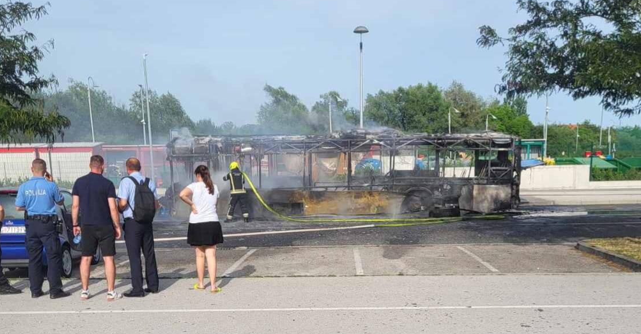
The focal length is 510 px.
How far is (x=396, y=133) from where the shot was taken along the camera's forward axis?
16280 mm

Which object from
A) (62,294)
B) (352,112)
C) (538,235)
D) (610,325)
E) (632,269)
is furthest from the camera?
(352,112)

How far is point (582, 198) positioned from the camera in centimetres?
2139

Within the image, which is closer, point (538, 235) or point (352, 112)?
point (538, 235)

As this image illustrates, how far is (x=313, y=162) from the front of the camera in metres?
18.2

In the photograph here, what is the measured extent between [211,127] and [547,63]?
6076 centimetres

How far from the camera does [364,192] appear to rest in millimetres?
15677

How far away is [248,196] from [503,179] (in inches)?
310

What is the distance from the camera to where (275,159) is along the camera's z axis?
18388 mm

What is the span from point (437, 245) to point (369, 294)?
4277 millimetres

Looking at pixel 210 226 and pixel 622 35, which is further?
pixel 622 35

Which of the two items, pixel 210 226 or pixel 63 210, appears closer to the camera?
pixel 210 226

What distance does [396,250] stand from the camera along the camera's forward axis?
380 inches

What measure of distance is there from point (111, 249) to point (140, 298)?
2.31 ft

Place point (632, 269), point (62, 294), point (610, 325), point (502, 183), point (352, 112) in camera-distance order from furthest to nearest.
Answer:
point (352, 112), point (502, 183), point (632, 269), point (62, 294), point (610, 325)

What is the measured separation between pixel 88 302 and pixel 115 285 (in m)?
0.84

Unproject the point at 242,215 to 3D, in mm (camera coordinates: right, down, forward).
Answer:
(-2345, 1447, 15238)

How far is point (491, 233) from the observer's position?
12.0 m

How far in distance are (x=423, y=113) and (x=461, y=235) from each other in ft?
141

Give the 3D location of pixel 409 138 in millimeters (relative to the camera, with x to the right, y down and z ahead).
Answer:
(2777, -879, 15828)

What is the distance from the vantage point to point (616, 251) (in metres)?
8.75

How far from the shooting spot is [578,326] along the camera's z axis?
5.05 meters

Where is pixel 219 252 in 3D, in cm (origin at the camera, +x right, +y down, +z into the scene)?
(-193, 164, 975)
